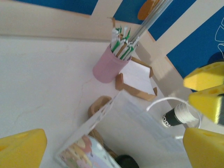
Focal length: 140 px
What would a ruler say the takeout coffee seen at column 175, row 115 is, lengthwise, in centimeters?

Around 15.2 centimeters, longest side.

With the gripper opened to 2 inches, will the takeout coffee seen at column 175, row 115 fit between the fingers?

No.

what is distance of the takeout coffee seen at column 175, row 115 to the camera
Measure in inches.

I'd estimate 23.9 inches.

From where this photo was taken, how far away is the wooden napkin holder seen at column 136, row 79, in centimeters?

Roughly 70.4 centimeters.

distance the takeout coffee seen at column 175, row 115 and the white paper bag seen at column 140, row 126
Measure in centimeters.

It's about 38.3 centimeters.

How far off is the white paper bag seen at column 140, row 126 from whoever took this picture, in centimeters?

Close to 29.9 centimeters.

